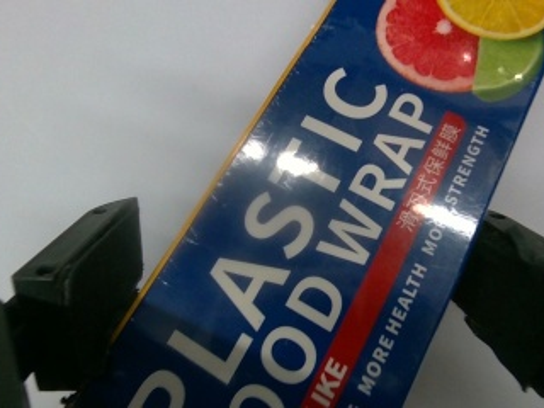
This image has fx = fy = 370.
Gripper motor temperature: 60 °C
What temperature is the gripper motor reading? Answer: 60 °C
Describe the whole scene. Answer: A long blue box of plastic food wrap lies at a slant across a plain, pale surface. It has large white lettering, a red stripe and pictures of cut citrus fruit on it. Dark gripper parts are visible at the left and right edges of the photo.
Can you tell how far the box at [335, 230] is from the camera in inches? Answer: 3.0
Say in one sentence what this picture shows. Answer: The picture shows a blue box of plastic food wrap between two dark gripper fingers, against a pale background.
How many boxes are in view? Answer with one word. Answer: One
